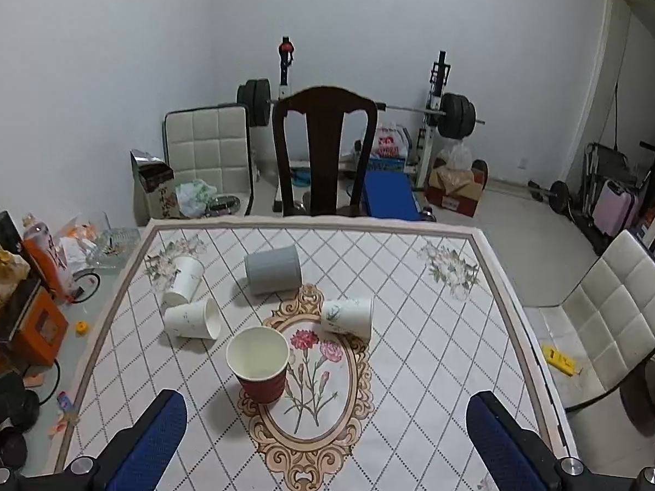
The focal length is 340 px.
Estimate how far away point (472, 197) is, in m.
2.06
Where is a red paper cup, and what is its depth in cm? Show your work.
Location: (260, 364)
Edge pixels: (226, 361), (287, 368)
Span in pixels = √((287 − 226)² + (368 − 361)²) = 61 px
Actual span ≈ 8.4 cm
Distance = focal length × actual span ÷ span in pixels = 340 × 8.4 ÷ 61 = 46.8 cm
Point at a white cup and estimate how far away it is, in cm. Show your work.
Location: (348, 315)
Edge pixels: (320, 320), (372, 320)
Span in pixels = 372 − 320 = 52 px
Actual span ≈ 8.8 cm
Distance = focal length × actual span ÷ span in pixels = 340 × 8.8 ÷ 52 = 57.5 cm
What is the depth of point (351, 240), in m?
0.79
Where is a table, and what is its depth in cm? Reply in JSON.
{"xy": [411, 418], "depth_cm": 49.2}
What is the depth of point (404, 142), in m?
2.07
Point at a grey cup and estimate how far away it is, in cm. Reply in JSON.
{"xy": [272, 268], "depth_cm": 60.7}
